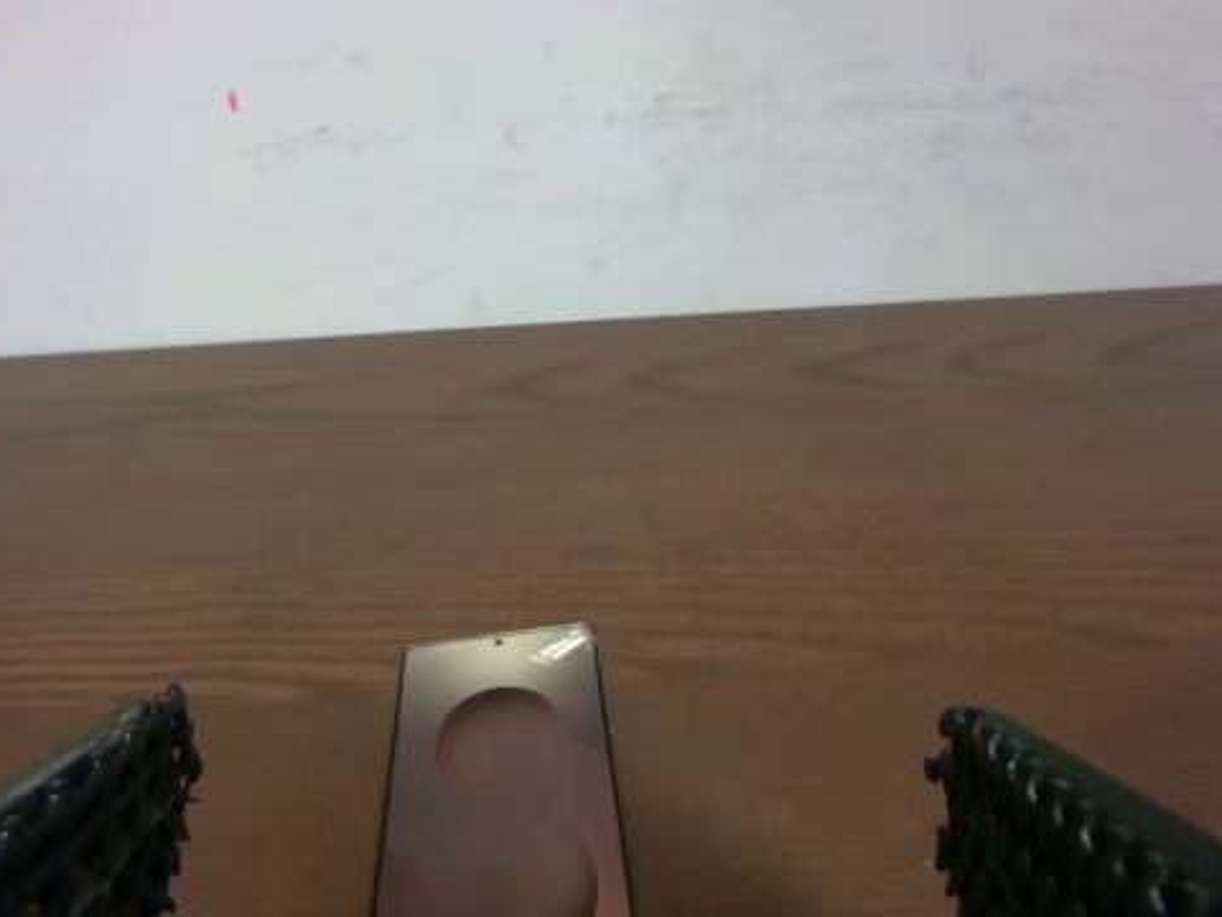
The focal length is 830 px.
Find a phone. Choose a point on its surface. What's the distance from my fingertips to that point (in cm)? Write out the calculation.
Where the fingertips would meet: pixel (575, 752), depth ≈ 9.5 cm
Phone: pixel (502, 831), depth ≈ 26.2 cm
Forward = object depth - fingertip depth = 26.2 - 9.5 = 16.7 cm
Right of the fingertips ≈ -2.5 cm
Down from the fingertips ≈ 8.5 cm
Straight-line distance = sqrt(forward^2 + right^2 + down^2) = sqrt(16.7^2 + (-2.5)^2 + 8.5^2) = 18.9 cm
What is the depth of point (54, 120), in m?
0.54
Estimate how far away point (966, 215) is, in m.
0.58
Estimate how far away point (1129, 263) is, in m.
0.61
